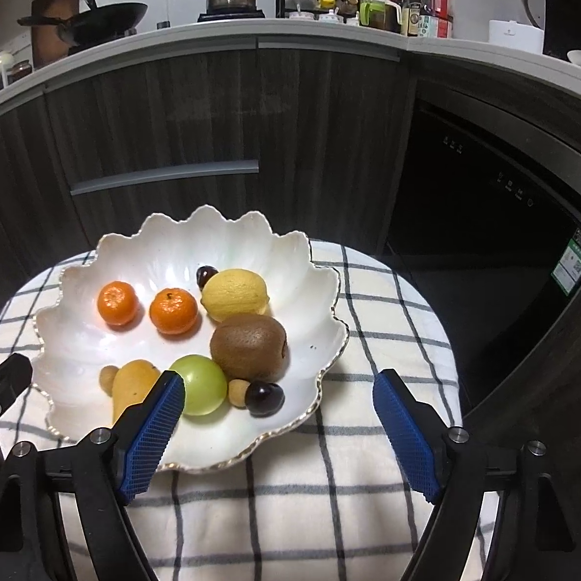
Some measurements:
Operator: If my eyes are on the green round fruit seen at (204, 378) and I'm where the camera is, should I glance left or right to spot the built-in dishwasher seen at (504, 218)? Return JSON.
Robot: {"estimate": "right"}
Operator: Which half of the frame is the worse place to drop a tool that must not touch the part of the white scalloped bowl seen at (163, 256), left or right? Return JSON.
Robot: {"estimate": "left"}
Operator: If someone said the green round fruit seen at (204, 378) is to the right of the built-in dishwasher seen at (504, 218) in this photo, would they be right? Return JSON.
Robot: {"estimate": "no"}
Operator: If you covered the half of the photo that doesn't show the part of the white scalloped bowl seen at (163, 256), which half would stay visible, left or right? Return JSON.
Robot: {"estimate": "left"}
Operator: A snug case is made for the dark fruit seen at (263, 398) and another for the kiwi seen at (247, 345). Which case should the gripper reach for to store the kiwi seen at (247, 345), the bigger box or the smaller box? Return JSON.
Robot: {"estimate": "the bigger box"}
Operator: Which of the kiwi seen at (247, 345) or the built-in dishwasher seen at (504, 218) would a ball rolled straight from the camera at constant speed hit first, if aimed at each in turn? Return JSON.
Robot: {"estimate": "the kiwi"}
